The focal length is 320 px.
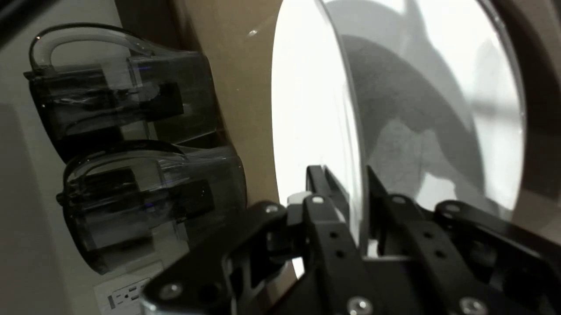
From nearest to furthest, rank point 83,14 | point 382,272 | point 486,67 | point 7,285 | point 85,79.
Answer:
point 382,272 → point 486,67 → point 85,79 → point 7,285 → point 83,14

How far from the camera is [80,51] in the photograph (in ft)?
1.549

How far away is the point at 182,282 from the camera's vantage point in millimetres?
85

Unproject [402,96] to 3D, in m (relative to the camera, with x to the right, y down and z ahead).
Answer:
(0.068, -0.035, 0.181)

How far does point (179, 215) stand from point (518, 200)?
45.8cm

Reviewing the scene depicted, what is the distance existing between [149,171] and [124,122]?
107 mm

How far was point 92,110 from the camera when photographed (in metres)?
0.488

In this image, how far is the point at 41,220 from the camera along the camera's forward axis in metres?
0.569

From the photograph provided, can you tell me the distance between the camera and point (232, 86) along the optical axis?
0.472 meters

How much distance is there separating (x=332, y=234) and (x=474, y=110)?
0.096 m

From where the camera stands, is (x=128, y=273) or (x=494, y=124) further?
(x=128, y=273)

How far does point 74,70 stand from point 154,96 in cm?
11.3

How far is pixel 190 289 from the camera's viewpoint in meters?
0.083

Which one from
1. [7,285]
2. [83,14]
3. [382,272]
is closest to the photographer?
[382,272]

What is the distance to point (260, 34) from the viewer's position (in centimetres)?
35.0

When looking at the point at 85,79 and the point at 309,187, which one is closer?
the point at 309,187

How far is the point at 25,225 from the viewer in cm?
56.0

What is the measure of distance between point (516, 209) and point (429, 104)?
0.209 ft

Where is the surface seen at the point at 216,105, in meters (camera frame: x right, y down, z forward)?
(-0.117, -0.093, 0.568)

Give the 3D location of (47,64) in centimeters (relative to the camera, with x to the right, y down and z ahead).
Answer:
(-32.8, -13.2, 45.0)

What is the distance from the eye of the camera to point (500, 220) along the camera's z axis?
11.3cm

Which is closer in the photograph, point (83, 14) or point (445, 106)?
point (445, 106)

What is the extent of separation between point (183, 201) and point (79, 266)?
256mm
